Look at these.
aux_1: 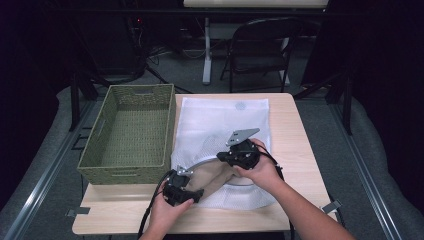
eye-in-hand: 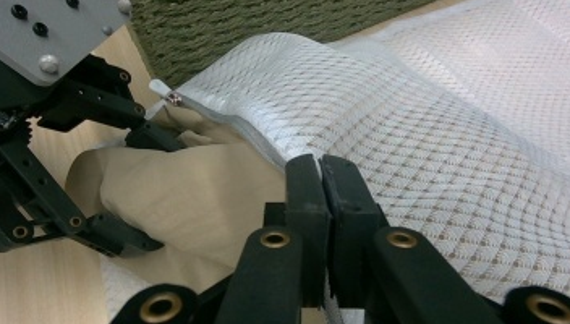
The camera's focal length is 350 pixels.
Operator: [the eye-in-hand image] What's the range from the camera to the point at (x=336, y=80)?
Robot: Its depth is about 205 millimetres.
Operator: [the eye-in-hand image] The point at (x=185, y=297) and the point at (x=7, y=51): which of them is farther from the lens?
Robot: The point at (x=7, y=51) sits farther back.
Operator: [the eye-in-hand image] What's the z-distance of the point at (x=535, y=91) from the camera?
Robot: Its depth is about 296 millimetres.
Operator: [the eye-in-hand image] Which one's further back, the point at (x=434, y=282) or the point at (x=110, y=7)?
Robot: The point at (x=110, y=7) is further away.
